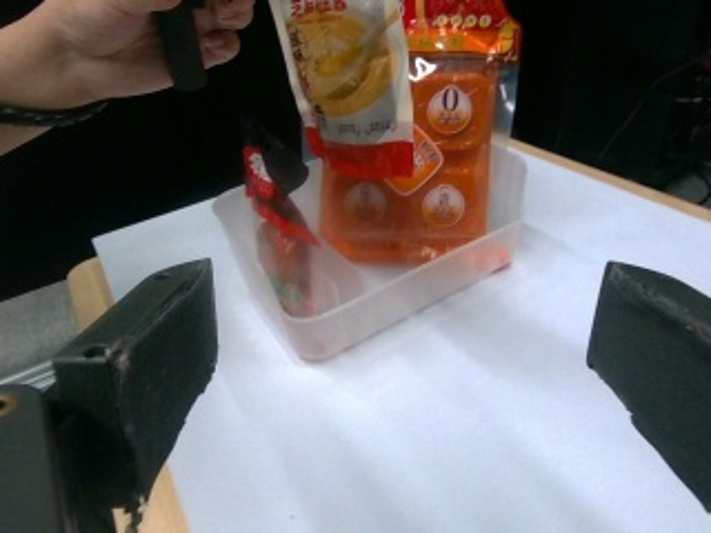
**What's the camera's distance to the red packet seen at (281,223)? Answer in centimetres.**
I'd estimate 33.2 centimetres.

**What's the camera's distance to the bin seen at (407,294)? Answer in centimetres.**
I'd estimate 36.7 centimetres.

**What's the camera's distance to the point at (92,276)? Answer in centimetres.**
I'd estimate 52.0 centimetres.

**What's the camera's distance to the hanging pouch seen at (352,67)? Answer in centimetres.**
I'd estimate 23.4 centimetres.

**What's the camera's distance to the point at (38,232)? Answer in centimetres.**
I'd estimate 127.0 centimetres.

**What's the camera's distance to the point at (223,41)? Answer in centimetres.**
I'd estimate 31.9 centimetres.

